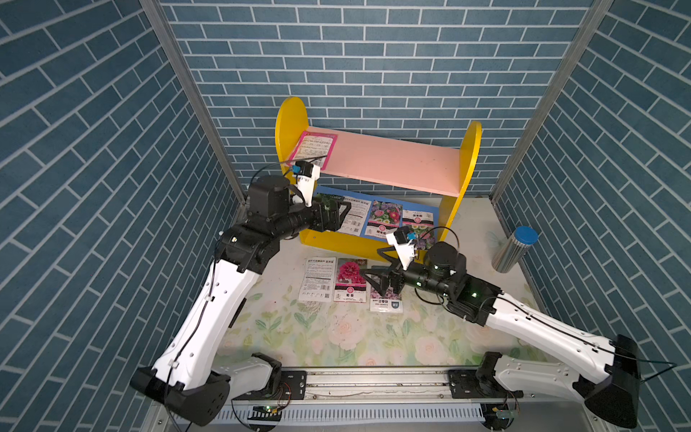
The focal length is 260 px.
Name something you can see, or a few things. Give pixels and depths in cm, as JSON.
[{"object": "silver canister blue lid", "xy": [509, 257], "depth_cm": 92.1}]
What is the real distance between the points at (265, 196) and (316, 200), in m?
0.23
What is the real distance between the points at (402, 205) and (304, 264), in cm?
43.8
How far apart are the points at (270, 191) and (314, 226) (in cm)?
15.2
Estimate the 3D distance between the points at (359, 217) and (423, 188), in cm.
32.4
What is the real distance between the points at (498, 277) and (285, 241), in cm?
83.3
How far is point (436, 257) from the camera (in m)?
0.52
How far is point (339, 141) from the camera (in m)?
0.83
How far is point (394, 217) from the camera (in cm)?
97.1
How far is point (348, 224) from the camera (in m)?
0.94
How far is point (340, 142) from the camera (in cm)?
82.5
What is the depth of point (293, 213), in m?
0.53
